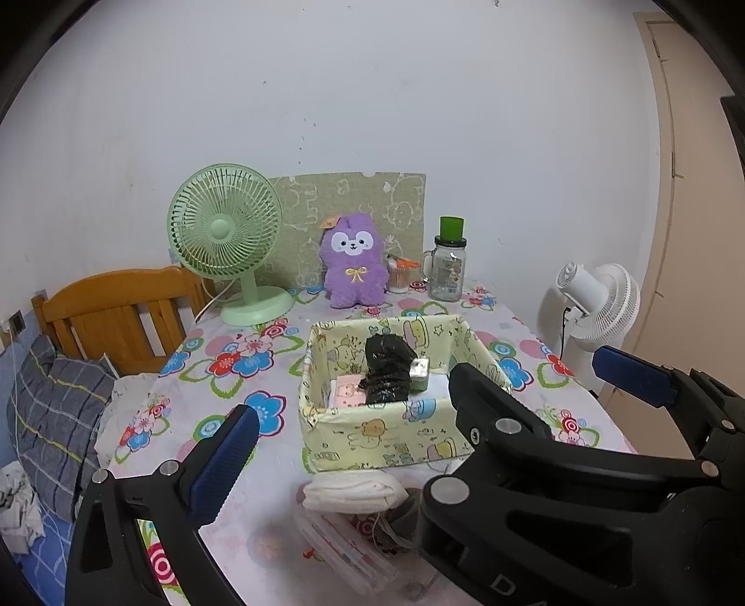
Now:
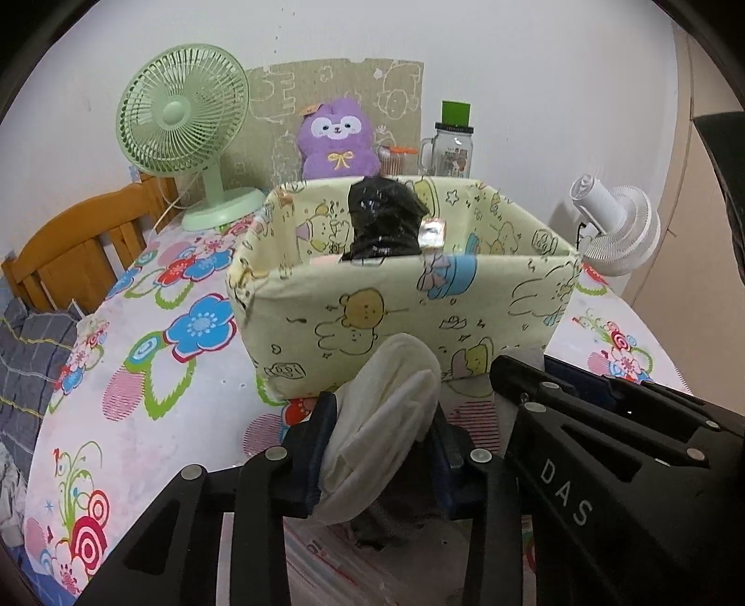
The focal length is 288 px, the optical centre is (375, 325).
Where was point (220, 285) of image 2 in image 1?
[266, 385]
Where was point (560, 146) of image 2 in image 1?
[548, 236]
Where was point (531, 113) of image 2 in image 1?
[521, 210]
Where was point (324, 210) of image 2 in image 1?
[347, 341]
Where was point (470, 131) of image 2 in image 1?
[464, 244]
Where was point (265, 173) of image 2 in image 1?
[291, 274]
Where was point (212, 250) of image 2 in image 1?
[253, 349]
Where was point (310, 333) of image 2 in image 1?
[344, 438]
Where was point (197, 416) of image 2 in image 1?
[261, 479]
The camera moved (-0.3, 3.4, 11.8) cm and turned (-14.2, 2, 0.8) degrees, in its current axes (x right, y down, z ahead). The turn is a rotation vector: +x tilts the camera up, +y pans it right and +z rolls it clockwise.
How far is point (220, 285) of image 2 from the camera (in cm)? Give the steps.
Same point in image 1: (266, 385)
Lens distortion: too large to triangulate
Estimated depth ≈ 28.0 cm
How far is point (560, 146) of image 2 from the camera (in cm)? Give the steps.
Same point in image 1: (548, 236)
Lens distortion: too large to triangulate
Estimated depth ≈ 54.7 cm
